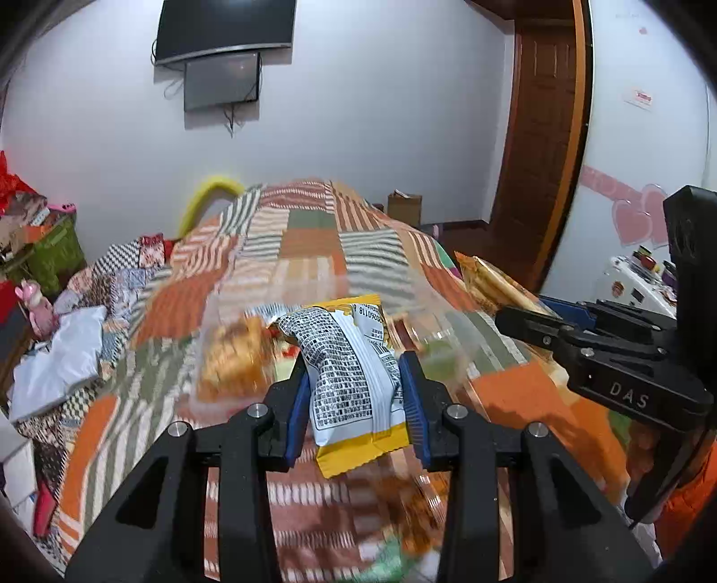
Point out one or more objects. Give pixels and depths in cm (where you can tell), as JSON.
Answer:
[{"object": "crumbly orange-brown bar", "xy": [233, 354], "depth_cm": 17.5}, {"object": "white snack packet", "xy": [354, 377], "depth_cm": 9.6}, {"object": "clear plastic container", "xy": [211, 323]}]

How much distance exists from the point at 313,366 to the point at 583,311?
17.2 cm

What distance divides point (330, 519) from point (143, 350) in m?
0.343

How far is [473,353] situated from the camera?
0.313m

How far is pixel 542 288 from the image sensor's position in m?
1.265

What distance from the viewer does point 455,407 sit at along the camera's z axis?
7.8 centimetres

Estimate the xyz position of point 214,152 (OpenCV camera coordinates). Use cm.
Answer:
(-78.1, -74.0, 120.1)

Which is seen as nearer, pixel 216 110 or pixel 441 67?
pixel 216 110

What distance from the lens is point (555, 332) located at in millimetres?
116

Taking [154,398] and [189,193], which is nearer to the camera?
[154,398]

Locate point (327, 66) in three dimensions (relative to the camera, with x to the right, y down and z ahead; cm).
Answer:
(-17.9, -124.3, 115.3)

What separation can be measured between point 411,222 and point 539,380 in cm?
142.9

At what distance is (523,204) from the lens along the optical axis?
180.8 cm

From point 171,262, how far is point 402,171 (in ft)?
5.171

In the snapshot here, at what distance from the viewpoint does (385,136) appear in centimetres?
154.1

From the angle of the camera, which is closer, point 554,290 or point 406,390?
point 406,390

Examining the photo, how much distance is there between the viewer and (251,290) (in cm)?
37.8

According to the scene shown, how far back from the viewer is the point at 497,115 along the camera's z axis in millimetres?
1728
